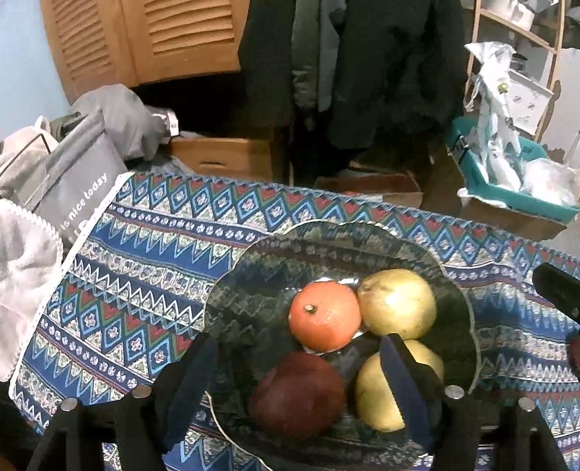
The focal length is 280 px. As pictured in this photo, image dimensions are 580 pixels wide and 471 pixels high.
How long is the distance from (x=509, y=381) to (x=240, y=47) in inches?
26.66

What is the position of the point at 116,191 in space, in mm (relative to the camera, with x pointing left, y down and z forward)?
(276, -77, 372)

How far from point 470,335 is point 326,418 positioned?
0.471 feet

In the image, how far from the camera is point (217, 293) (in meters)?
0.234

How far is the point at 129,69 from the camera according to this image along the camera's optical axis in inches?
22.70

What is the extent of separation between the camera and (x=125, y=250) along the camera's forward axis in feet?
1.043

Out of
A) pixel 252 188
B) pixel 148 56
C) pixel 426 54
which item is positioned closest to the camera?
pixel 252 188

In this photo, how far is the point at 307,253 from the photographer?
28.8 cm

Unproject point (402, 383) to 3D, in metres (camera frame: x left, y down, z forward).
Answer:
(-0.039, 0.050, 0.078)

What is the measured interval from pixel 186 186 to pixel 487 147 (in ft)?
1.927

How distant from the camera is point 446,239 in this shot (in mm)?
303

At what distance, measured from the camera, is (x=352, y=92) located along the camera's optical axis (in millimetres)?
439

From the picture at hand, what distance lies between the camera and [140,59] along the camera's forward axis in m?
0.555

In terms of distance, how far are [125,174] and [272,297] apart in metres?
0.336

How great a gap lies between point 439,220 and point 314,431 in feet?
0.940

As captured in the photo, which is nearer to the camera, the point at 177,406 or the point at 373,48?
the point at 177,406

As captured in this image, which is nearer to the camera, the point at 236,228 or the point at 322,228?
the point at 322,228

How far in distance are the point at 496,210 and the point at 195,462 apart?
632mm

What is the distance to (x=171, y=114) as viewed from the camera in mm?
755

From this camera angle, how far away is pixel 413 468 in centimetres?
15.6

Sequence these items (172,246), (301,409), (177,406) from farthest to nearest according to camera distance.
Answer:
(172,246)
(301,409)
(177,406)

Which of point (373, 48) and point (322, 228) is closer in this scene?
point (322, 228)

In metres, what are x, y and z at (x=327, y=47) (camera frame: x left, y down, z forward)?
(-0.065, -0.344, 0.411)
